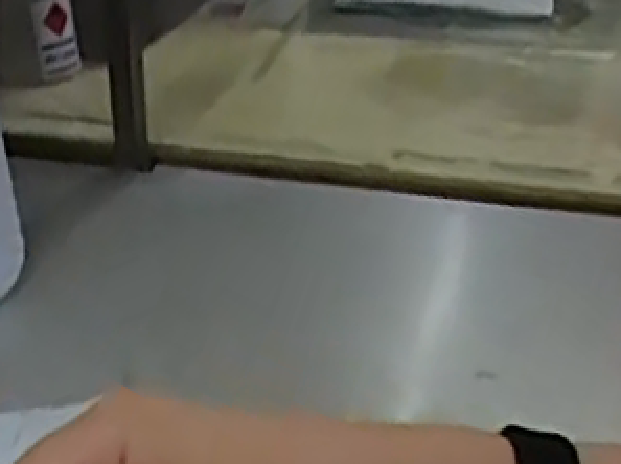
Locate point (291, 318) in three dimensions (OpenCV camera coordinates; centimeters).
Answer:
(-1.2, 5.7, 76.8)

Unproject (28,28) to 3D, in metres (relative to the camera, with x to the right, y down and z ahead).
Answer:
(-0.224, -0.162, 0.926)

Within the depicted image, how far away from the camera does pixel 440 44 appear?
1.059 meters

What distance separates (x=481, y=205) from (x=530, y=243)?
3.7 cm

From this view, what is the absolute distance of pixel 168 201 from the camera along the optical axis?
739 millimetres

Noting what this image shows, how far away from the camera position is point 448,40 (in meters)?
1.068

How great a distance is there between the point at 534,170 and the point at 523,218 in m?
0.065

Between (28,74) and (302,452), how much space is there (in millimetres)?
662

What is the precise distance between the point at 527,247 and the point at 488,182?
2.09 inches

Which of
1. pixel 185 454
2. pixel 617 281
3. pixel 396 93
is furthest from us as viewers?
pixel 396 93

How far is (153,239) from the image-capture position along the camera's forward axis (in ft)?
2.471

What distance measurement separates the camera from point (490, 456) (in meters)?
0.364

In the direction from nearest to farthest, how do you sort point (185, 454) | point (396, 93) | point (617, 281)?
1. point (185, 454)
2. point (617, 281)
3. point (396, 93)

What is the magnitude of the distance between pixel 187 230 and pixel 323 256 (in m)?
0.088

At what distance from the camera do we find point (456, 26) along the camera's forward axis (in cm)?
110.5

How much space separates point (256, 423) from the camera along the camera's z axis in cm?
35.1

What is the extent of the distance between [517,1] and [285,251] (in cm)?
53.6

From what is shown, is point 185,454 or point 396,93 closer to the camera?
point 185,454

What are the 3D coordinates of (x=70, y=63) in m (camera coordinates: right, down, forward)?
(-0.192, -0.135, 0.935)

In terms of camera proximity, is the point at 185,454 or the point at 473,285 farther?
the point at 473,285

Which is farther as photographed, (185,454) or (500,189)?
(500,189)

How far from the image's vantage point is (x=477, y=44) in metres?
1.081

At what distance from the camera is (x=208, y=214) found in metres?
0.750
